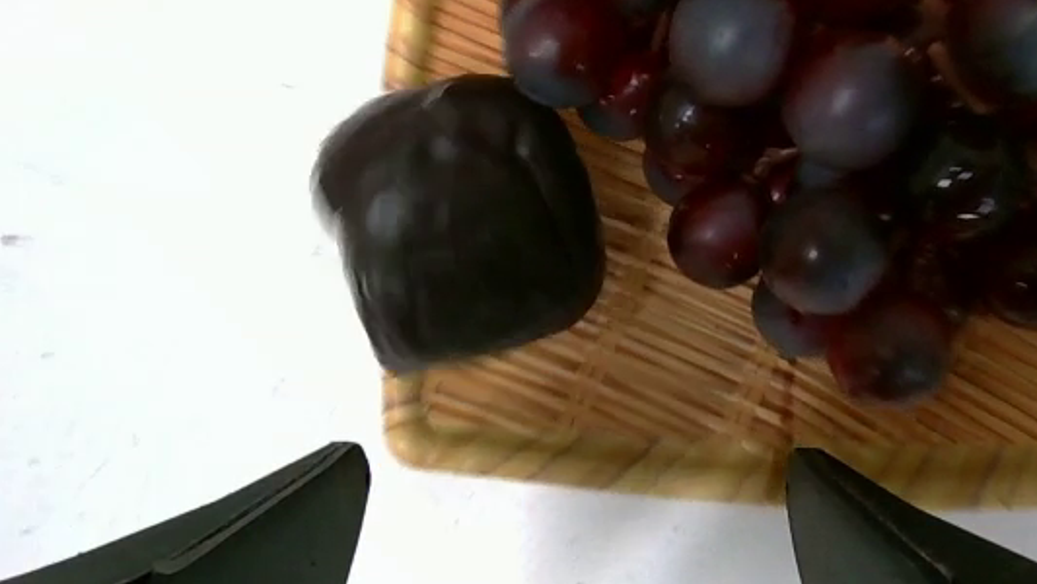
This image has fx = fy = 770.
<question>I'm curious how wide the dark purple plum at column 462, row 220 is. Answer in centimeters.</question>
<answer>4.8 cm.</answer>
<question>How far is the fruit bowl at column 578, row 458 located from the dark purple plum at column 462, row 220, in centimeters?</question>
<answer>7.5 cm.</answer>
<question>How far is the dark purple plum at column 462, row 220 from where the picture was taken, in centimeters?</question>
<answer>13.4 cm.</answer>
